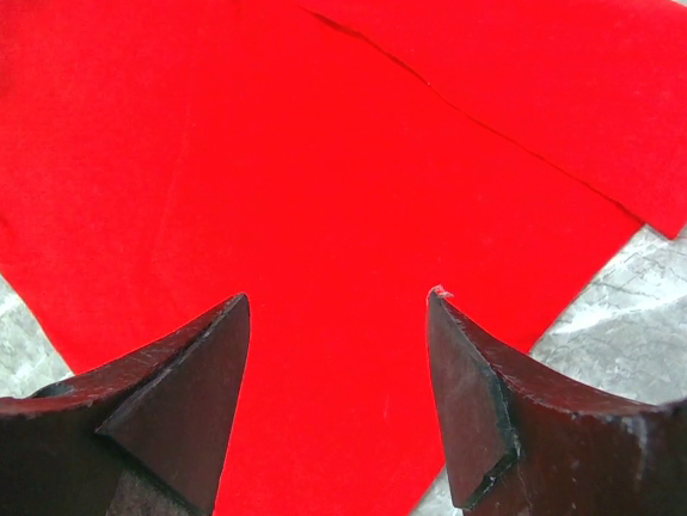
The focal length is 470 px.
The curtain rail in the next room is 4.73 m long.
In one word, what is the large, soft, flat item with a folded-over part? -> Cloth
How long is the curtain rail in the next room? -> The curtain rail is 4.73 m long.
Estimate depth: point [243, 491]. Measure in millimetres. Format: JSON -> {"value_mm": 272}
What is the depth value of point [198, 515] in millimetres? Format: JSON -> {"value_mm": 104}
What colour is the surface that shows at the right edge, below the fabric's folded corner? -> The surface is grey with paler streaks.
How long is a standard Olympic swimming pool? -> A standard Olympic swimming pool is 50 metres long.
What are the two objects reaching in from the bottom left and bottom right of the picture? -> Gripper fingers
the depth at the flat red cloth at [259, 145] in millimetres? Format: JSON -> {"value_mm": 288}
